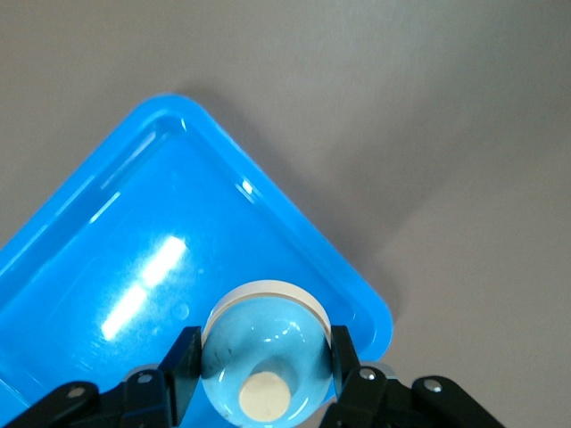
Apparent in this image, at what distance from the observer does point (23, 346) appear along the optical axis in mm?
299

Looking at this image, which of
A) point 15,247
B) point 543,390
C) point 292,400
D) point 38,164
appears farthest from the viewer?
point 543,390

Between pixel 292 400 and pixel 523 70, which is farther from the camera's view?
pixel 523 70

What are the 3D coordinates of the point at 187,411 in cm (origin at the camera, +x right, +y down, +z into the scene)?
(-8.9, 17.5, 30.5)

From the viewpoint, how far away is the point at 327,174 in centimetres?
27.9

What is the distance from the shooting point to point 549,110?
265 mm

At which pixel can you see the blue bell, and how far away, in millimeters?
(266, 362), 129 millimeters

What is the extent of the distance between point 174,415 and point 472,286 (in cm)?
26.3

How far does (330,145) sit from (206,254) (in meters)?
0.134

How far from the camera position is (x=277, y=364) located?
0.129 metres

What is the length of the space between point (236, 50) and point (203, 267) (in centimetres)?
17.5

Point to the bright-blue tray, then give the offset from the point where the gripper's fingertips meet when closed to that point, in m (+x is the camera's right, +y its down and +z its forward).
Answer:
(107, 241), offset (-0.139, -0.038, 0.121)

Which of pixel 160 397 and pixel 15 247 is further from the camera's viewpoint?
pixel 15 247

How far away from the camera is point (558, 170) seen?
10.74 inches

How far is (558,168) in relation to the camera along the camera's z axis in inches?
10.73

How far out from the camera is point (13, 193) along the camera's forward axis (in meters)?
0.288

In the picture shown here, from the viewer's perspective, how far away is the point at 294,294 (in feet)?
0.505

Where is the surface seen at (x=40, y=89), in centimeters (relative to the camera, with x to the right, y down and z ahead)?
(-19.7, -10.1, 27.3)

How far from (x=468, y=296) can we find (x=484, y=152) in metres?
0.121
